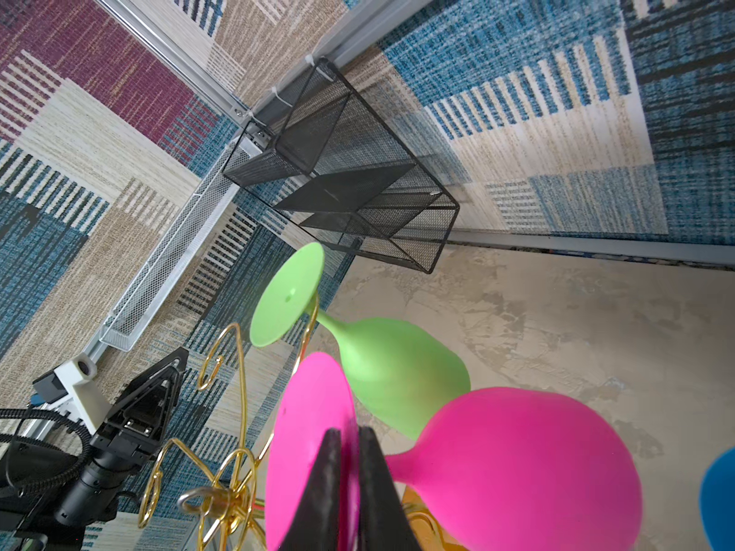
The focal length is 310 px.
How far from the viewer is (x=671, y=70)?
26.1 centimetres

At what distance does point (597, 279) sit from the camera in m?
0.413

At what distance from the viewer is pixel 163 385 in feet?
1.308

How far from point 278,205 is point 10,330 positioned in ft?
1.708

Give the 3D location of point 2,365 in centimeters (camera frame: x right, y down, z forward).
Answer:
(-65.4, 15.0, 51.9)

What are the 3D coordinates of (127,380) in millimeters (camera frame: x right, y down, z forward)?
(-516, 211, 637)

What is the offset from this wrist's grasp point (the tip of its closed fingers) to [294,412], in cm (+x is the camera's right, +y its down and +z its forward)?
(-2.6, 0.8, 4.3)

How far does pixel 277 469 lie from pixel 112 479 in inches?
15.07

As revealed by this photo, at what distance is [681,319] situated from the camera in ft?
1.121

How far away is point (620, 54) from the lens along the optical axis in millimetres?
267

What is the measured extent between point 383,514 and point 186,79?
0.792 metres

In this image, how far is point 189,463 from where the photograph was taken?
29.04 inches

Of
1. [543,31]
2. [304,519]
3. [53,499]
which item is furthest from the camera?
[53,499]

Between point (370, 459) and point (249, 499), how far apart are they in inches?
5.74

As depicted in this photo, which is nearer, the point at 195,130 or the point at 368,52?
the point at 368,52

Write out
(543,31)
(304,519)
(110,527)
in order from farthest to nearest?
(110,527)
(543,31)
(304,519)

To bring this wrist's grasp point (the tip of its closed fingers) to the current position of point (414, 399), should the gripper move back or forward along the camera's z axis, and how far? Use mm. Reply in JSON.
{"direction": "forward", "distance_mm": 141}

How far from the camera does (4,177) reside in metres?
0.488

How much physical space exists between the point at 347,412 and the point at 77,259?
722 millimetres

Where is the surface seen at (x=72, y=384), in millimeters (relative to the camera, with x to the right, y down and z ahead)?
(-352, 121, 350)

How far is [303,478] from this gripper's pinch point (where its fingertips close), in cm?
3.5

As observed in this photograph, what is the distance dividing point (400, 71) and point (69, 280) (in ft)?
2.227

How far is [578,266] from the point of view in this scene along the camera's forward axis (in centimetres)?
43.7

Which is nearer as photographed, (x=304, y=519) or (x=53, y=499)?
(x=304, y=519)

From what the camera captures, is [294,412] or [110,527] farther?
[110,527]

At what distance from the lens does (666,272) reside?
0.370m

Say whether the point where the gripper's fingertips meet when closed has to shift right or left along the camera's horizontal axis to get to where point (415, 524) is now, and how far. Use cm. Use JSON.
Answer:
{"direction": "right", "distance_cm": 4.9}
